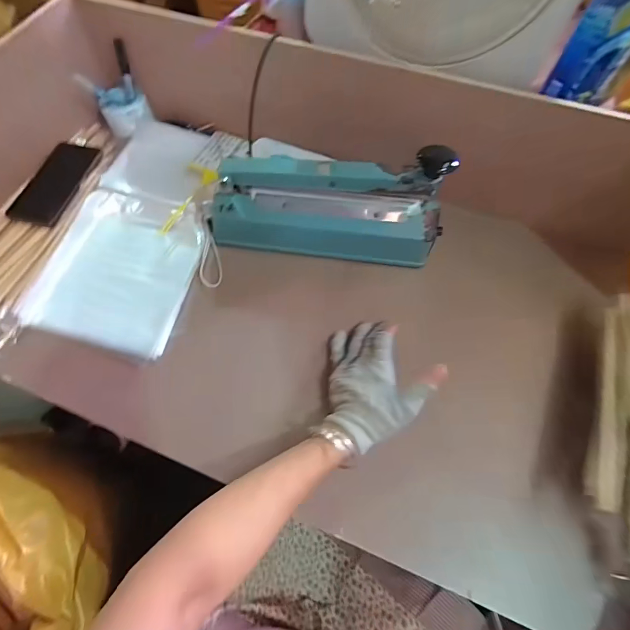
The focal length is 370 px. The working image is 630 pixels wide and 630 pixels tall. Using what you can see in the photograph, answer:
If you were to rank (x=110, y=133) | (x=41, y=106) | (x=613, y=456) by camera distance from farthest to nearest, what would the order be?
(x=110, y=133) → (x=41, y=106) → (x=613, y=456)

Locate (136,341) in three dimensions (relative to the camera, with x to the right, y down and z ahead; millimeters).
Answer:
(-231, 34, 458)

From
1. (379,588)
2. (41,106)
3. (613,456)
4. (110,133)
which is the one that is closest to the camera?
(613,456)

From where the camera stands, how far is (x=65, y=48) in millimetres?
521

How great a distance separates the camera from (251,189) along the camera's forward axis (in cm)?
47.7

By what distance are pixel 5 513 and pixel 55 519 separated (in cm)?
5.5

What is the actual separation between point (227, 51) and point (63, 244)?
0.380 meters

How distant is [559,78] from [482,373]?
1.235 ft

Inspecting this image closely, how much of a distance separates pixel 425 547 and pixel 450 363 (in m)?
0.267

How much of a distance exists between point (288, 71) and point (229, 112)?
11.7cm

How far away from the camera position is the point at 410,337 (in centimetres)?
60.3

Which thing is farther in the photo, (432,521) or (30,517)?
(432,521)

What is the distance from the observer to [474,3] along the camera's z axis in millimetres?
424

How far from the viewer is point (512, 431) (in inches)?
19.93

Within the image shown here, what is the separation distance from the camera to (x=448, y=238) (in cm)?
56.8

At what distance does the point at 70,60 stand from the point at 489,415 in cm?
81.5

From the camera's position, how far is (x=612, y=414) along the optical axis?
402 mm

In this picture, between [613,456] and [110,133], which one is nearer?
[613,456]

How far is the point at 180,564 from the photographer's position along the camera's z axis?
0.262 meters

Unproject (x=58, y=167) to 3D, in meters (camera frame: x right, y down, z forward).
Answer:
(-0.411, -0.236, 0.553)

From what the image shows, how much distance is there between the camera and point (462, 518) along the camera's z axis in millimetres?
532

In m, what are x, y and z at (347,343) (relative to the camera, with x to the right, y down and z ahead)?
(0.039, 0.034, 0.468)

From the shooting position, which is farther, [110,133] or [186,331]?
[110,133]
